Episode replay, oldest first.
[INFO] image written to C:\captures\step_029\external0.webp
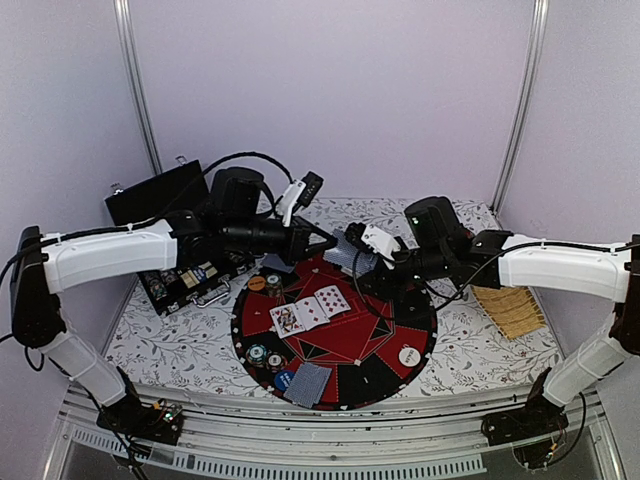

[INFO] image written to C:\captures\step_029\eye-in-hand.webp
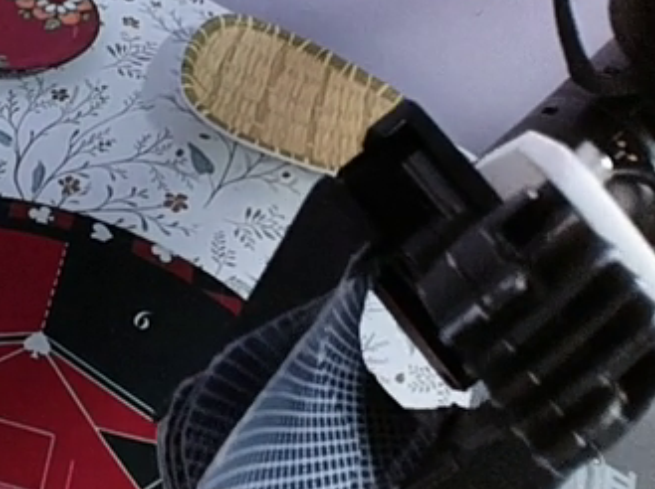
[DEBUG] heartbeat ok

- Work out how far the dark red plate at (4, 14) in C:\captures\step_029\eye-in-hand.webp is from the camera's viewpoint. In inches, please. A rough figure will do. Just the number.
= 19
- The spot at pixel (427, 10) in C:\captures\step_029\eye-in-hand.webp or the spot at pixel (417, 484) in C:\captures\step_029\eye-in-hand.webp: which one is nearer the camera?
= spot at pixel (417, 484) in C:\captures\step_029\eye-in-hand.webp
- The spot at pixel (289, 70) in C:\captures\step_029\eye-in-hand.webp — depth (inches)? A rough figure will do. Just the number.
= 23
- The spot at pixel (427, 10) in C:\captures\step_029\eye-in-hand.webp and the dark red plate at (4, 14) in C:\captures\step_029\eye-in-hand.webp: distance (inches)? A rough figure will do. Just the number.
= 16
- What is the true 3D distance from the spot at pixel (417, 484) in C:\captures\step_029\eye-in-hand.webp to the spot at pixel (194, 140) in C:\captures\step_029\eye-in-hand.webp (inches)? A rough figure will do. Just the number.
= 16
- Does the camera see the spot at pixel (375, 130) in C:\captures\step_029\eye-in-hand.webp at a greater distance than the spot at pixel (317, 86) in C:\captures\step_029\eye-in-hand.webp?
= No
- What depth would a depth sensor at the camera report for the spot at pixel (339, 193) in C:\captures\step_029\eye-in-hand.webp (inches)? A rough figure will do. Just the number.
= 6
